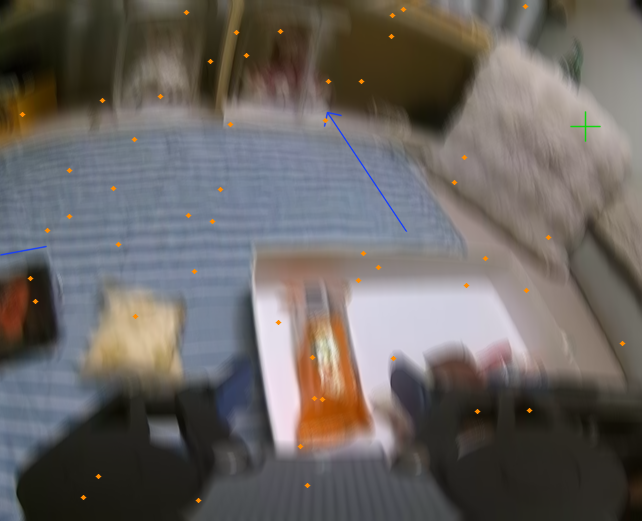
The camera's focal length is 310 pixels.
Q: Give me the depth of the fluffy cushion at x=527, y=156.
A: Roughly 43.2 cm.
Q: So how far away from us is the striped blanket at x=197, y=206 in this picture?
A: 32.0 cm.
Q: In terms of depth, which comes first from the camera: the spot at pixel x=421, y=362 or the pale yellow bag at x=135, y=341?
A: It's the pale yellow bag at x=135, y=341.
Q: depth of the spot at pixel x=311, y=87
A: Close to 49.5 cm.
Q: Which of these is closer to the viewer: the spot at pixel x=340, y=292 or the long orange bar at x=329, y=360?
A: That would be the long orange bar at x=329, y=360.
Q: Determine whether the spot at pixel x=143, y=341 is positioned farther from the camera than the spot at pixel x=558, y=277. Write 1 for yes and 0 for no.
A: 0
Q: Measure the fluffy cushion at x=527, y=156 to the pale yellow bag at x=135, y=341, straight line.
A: Roughly 59.4 cm.
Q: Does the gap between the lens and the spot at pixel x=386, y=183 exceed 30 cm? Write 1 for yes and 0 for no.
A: 1
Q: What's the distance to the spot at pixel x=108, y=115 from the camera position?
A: Somewhere near 42.9 cm.
